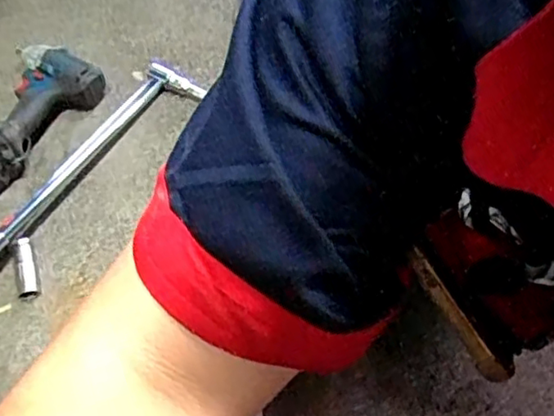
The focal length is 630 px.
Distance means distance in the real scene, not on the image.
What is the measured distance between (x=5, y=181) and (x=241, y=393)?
2.242 feet

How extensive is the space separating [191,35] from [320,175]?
2.680 feet

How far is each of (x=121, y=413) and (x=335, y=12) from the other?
0.168 meters

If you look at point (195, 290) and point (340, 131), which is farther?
point (195, 290)

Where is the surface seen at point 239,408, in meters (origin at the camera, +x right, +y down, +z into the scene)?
(-0.016, 0.087, 0.275)

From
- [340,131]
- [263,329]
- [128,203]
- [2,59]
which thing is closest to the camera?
[340,131]

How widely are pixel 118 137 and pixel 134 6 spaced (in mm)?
254

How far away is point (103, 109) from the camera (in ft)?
3.067

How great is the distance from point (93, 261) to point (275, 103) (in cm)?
64.4

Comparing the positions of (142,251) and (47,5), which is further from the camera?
(47,5)

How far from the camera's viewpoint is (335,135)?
0.217 meters

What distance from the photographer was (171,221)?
244 mm

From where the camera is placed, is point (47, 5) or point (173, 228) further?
point (47, 5)

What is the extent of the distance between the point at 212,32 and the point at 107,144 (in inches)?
9.80

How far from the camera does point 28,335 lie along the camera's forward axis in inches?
30.54

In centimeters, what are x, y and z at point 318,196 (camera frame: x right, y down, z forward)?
(1.5, -0.4, 22.3)

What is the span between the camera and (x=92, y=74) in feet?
2.911

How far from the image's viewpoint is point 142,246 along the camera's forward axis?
25.5 centimetres

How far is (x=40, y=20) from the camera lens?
0.979 metres

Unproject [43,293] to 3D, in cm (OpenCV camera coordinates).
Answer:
(-29.6, 10.8, 80.5)

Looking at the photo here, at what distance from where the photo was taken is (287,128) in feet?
0.725

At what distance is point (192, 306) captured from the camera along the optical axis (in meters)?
0.242

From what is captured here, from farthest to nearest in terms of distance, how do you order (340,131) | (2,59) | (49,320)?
(2,59) > (49,320) > (340,131)
